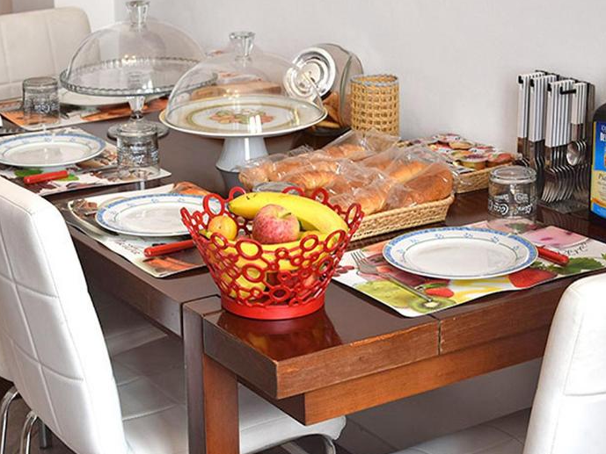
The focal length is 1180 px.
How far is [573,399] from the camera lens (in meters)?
1.28

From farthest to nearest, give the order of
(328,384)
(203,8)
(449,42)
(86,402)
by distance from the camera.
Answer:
(203,8) → (449,42) → (86,402) → (328,384)

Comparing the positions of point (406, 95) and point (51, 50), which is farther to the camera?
point (51, 50)

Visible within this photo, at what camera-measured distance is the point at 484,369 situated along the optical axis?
153 centimetres

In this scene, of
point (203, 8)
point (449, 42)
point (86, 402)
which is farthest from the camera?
point (203, 8)

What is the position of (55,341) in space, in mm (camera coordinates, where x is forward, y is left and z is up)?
(1626, 345, -159)

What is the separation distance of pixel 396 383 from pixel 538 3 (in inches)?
32.2

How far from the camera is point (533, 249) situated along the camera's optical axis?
1651 mm

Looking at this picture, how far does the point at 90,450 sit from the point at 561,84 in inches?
36.4

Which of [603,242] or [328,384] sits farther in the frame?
[603,242]

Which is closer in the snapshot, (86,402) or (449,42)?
(86,402)

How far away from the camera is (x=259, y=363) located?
1.39 m

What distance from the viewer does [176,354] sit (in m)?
2.10

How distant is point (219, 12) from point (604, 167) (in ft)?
4.58

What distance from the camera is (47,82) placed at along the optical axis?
8.62 feet

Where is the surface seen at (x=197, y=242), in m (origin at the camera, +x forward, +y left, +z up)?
(1.48, 0.13, -0.02)

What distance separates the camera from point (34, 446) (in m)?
2.71

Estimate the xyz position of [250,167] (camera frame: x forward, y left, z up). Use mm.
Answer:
(1979, 89, 100)

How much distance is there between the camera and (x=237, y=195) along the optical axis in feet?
5.34

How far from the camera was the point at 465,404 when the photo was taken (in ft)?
7.38

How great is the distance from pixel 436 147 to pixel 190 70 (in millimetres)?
489

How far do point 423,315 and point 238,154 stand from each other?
719mm

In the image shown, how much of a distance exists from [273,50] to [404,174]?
3.12 feet
